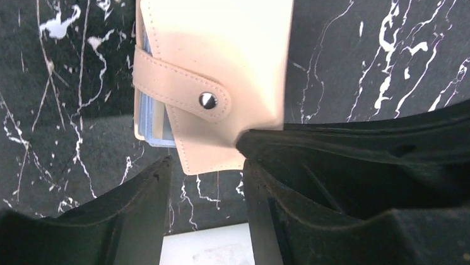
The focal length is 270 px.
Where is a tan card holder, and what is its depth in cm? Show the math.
Location: (216, 24)
Endpoints: (133, 70), (285, 77)
Size in the image = sqrt((285 - 133)**2 + (77 - 70)**2) = 152 px
Actual size ~ 7.8 cm
Distance from the camera = focal length * actual size / size in the image = 270 * 7.8 / 152 = 13.9 cm
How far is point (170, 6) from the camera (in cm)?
12.3
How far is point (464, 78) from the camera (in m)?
0.238
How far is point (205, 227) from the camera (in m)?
0.254
